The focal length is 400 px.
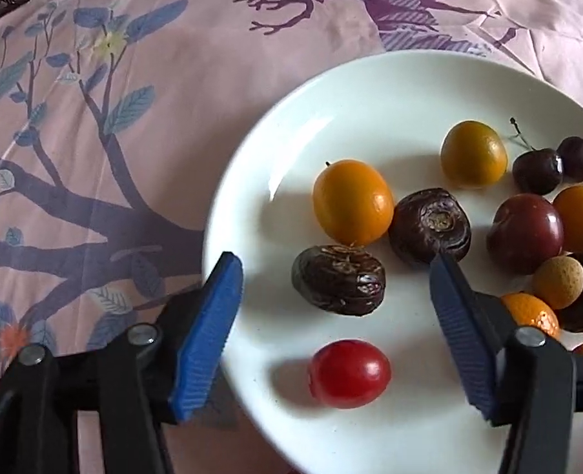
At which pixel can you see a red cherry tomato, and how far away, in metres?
(348,373), 0.142 metres

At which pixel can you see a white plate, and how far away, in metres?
(366, 108), 0.213 metres

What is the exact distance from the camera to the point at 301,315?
0.178 m

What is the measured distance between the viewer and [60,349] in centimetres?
17.7

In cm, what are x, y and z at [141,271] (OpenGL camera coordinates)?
(-7.8, -2.0, -19.5)

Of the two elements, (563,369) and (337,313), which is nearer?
(563,369)

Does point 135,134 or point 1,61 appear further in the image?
point 1,61

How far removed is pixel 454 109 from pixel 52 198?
256 millimetres

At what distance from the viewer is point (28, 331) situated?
18.0 centimetres

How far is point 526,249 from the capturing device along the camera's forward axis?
160 mm

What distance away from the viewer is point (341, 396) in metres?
0.143

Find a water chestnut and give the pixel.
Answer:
(339, 279)

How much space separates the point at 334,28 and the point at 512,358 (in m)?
0.266

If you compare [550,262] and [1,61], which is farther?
[1,61]

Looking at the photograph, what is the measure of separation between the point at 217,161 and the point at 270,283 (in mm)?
81

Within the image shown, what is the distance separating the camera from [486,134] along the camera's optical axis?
0.179 meters

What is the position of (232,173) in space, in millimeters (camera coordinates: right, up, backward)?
(-27, 28, -178)

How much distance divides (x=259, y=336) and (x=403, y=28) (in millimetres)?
245

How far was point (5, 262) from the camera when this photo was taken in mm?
197

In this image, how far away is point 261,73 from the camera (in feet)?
0.799
